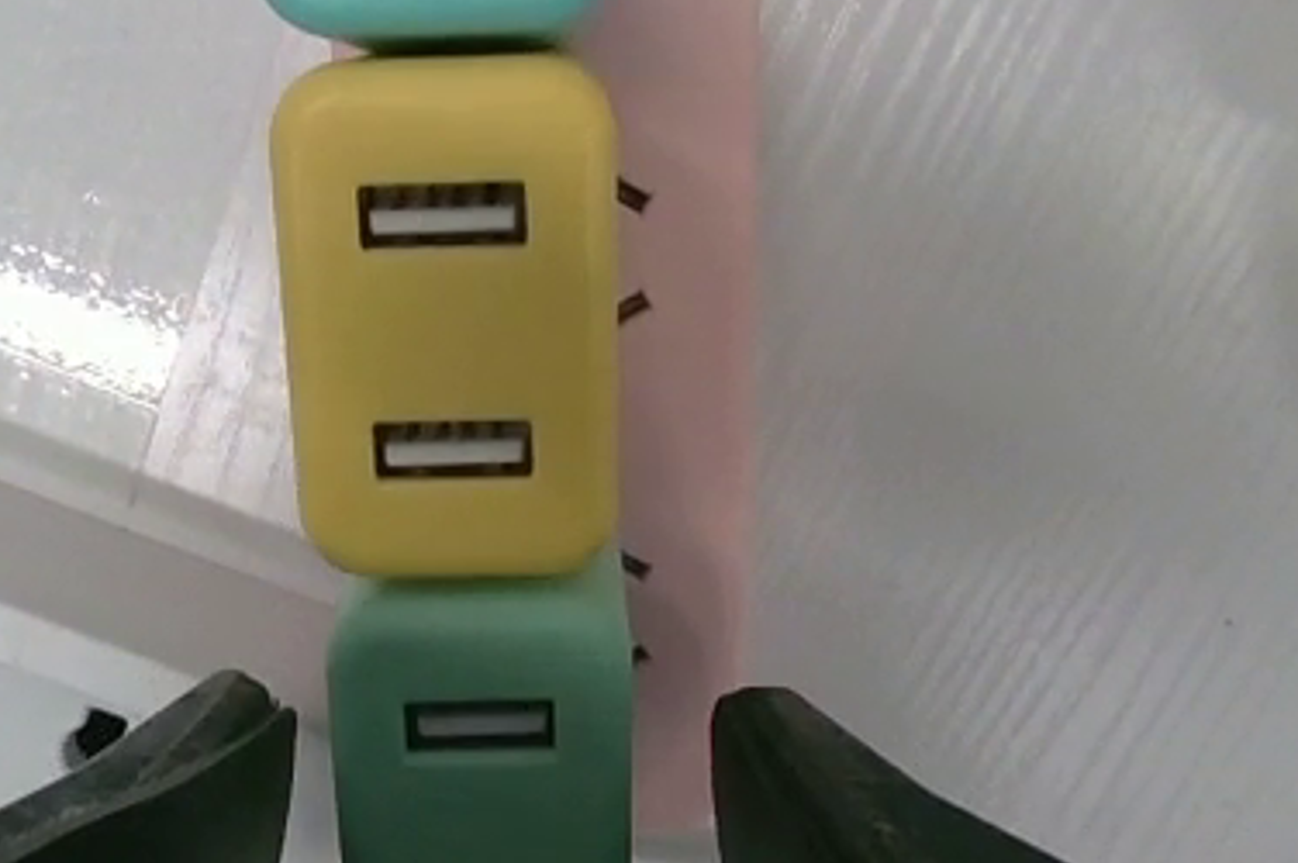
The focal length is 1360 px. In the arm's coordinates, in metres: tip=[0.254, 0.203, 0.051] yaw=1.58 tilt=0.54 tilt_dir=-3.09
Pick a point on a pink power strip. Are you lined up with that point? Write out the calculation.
Pink power strip: at (671, 43)
Going straight down, the gripper lands at: (496, 704)
Gap right in the picture: about 0.017 m
Gap up in the picture: about 0.069 m
Picture right, in the arm's axes = (cos(yaw), sin(yaw)) = (cos(1.58), sin(1.58)) = (-0.009, 1.000)
Picture up, in the arm's axes = (-sin(yaw), cos(yaw)) = (-1.000, -0.009)
Move = gap right * picture right + gap up * picture up = 0.017 * (-0.009, 1.000) + 0.069 * (-1.000, -0.009) = (-0.069, 0.016) m
New position = tip + move = (0.254, 0.203) + (-0.069, 0.016) = (0.185, 0.219) m
Length of the move = sqrt((-0.069)^2 + 0.016^2) = 0.071 m
Lined up (within 0.02 m)? 0.071 >= 0.02, so no
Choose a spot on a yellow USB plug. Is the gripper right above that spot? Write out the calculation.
Yellow USB plug: at (447, 236)
Going straight down, the gripper lands at: (496, 704)
Gap right in the picture: about -0.002 m
Gap up in the picture: about 0.055 m
Picture right, in the arm's axes = (cos(yaw), sin(yaw)) = (cos(1.58), sin(1.58)) = (-0.009, 1.000)
Picture up, in the arm's axes = (-sin(yaw), cos(yaw)) = (-1.000, -0.009)
Move = gap right * picture right + gap up * picture up = -0.002 * (-0.009, 1.000) + 0.055 * (-1.000, -0.009) = (-0.055, -0.002) m
New position = tip + move = (0.254, 0.203) + (-0.055, -0.002) = (0.199, 0.201) m
Length of the move = sqrt((-0.055)^2 + (-0.002)^2) = 0.055 m
Lined up (within 0.02 m)? 0.055 >= 0.02, so no
